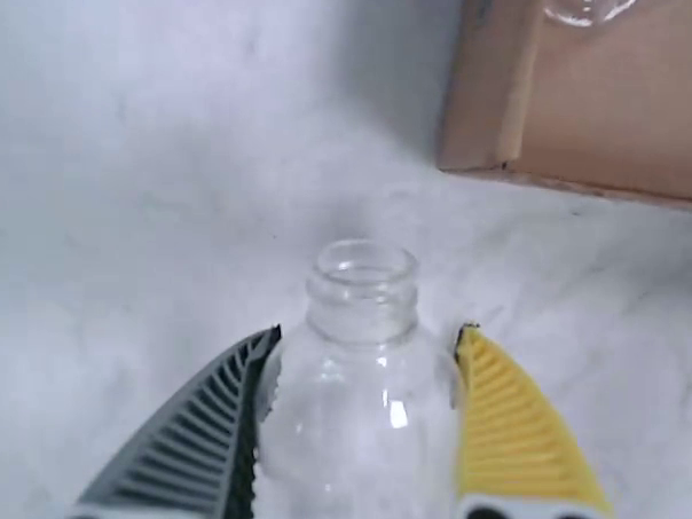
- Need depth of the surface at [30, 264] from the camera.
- 15.5 cm
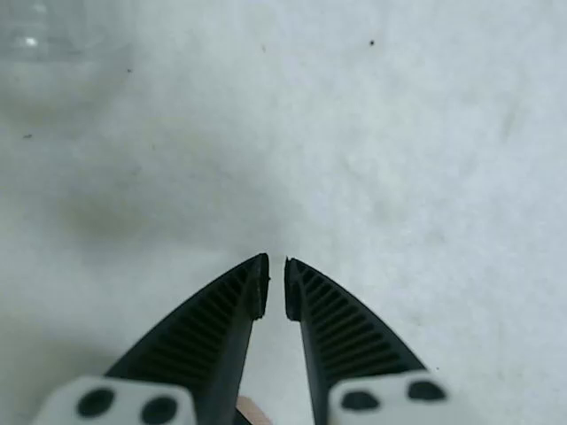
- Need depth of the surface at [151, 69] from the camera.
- 11.8 cm
